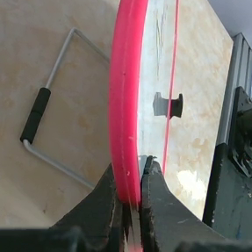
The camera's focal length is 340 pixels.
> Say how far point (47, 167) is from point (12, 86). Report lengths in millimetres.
My estimate is 71mm.
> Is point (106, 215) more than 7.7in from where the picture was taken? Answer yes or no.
no
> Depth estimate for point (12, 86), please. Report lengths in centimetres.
Looks like 27.6cm.
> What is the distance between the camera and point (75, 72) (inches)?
The depth is 13.2in.
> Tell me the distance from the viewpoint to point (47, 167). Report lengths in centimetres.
27.8cm, roughly.
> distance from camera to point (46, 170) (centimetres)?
The depth is 27.5cm.
